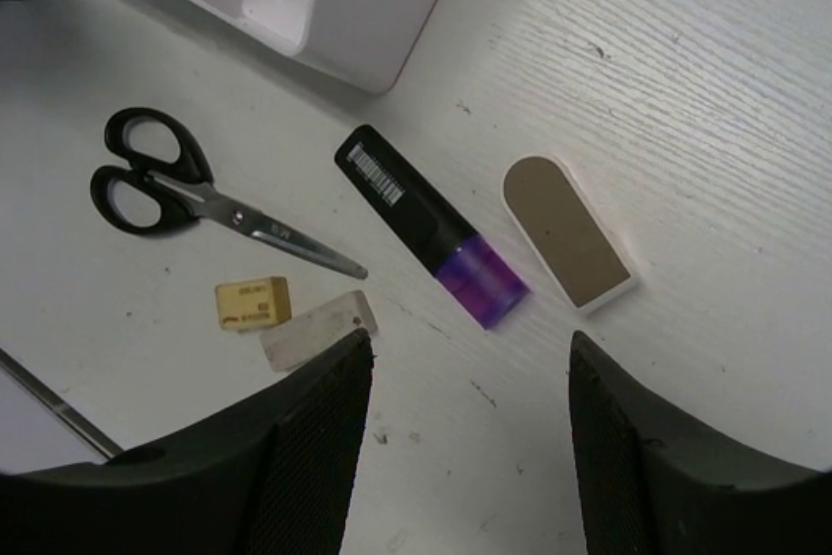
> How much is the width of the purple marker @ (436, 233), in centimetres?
Measured across, the purple marker @ (436, 233) comes to 2.5 centimetres.
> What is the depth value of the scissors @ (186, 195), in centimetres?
In camera coordinates, the scissors @ (186, 195) has a depth of 30.9 centimetres.
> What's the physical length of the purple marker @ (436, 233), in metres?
The real-world length of the purple marker @ (436, 233) comes to approximately 0.105 metres.
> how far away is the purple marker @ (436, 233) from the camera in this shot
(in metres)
The camera sees the purple marker @ (436, 233) at a depth of 0.264 metres.
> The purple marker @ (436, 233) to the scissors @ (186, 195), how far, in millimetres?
The 3D distance between the purple marker @ (436, 233) and the scissors @ (186, 195) comes to 139 millimetres.
